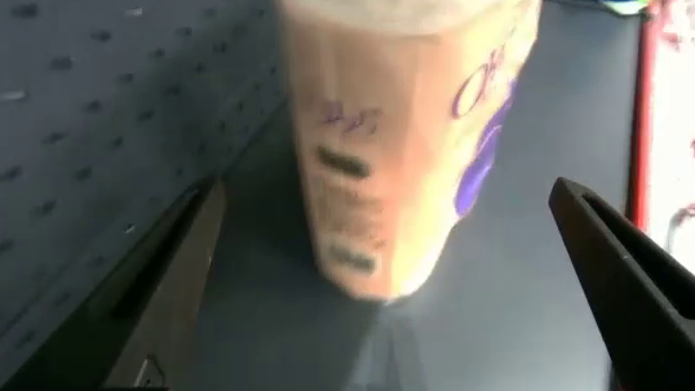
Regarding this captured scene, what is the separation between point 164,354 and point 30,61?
14.9 cm

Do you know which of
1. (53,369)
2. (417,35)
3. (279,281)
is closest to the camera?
(53,369)

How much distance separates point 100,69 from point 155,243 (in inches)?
5.45

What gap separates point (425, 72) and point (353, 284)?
5.63 inches

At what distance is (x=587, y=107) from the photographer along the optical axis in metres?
0.321

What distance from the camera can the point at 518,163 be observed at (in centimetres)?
29.1

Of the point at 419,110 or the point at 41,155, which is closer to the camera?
the point at 419,110

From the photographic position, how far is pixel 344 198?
0.178 m

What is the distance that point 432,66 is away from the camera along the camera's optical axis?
0.405ft

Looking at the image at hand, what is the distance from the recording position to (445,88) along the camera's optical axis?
132 millimetres

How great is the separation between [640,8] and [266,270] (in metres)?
0.428

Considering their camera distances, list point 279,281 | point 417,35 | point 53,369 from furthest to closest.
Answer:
point 279,281 → point 417,35 → point 53,369

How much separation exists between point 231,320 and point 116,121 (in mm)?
122

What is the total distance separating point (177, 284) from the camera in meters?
0.097

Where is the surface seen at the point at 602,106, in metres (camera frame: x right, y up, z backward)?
(0.196, 0.068, -0.321)

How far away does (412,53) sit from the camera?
0.390 ft

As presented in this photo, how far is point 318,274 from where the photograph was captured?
255 millimetres

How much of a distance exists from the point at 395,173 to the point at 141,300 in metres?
0.100

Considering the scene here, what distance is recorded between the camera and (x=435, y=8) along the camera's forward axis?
0.386 feet

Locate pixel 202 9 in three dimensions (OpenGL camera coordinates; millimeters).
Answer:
(-81, 103, -240)

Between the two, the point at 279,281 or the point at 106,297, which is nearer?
the point at 106,297

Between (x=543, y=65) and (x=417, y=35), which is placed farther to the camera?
(x=543, y=65)

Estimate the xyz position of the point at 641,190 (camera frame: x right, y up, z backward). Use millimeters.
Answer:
(195, 3, -275)
